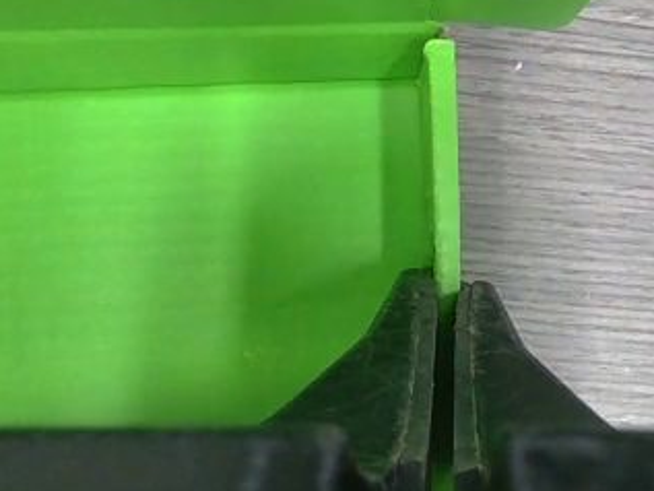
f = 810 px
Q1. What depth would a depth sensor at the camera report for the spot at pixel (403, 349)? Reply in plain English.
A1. That's 4.2 inches.

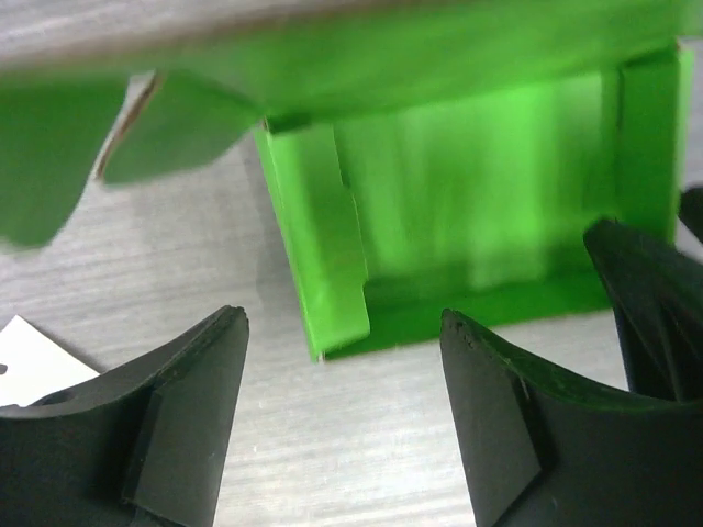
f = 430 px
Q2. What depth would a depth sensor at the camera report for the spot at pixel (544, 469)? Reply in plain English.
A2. That's 2.8 inches.

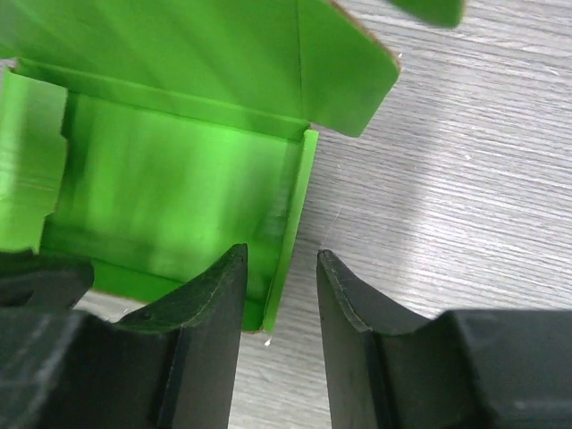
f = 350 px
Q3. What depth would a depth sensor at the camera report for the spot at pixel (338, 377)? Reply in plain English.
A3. That's 3.5 inches.

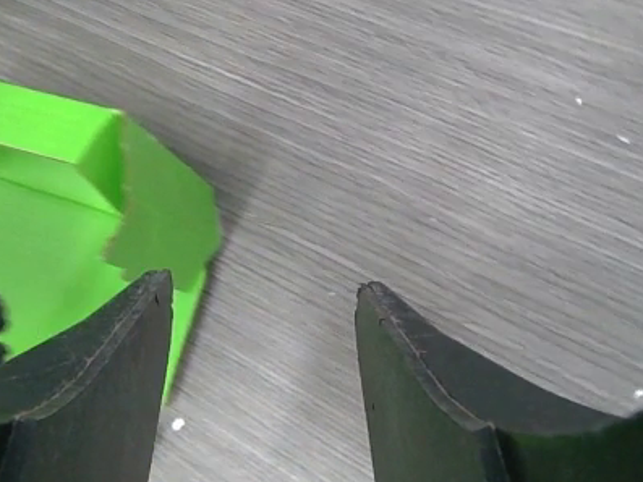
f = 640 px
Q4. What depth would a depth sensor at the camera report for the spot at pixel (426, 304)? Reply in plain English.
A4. That's 9.7 inches.

